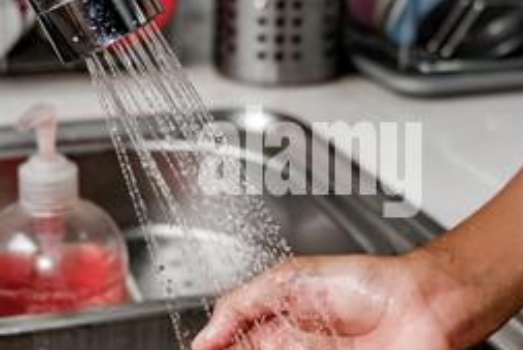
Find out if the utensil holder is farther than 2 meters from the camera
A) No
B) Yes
A
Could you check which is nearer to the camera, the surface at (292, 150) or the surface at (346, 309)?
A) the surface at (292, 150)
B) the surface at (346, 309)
B
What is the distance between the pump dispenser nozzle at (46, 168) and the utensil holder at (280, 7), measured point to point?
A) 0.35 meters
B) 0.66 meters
A
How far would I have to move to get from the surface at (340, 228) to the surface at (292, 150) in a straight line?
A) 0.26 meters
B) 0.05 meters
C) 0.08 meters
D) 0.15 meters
D
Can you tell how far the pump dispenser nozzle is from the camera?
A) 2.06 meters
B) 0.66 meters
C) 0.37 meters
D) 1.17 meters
D
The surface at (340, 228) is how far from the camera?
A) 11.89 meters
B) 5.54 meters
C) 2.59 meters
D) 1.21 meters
D
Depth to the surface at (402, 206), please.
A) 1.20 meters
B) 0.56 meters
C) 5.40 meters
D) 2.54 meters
A
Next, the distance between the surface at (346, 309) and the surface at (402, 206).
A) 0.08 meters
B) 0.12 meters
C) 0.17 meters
C
